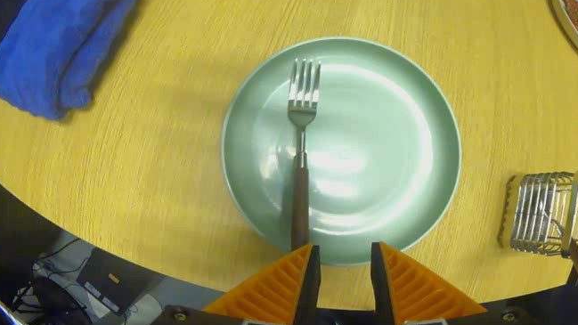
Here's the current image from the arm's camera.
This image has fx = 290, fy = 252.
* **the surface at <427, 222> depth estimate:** 9.0 inches.
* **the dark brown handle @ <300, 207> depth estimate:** 8.5 inches.
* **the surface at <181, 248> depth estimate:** 9.3 inches.
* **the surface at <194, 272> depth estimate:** 9.2 inches.
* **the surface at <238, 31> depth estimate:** 10.0 inches.
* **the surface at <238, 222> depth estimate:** 9.5 inches.
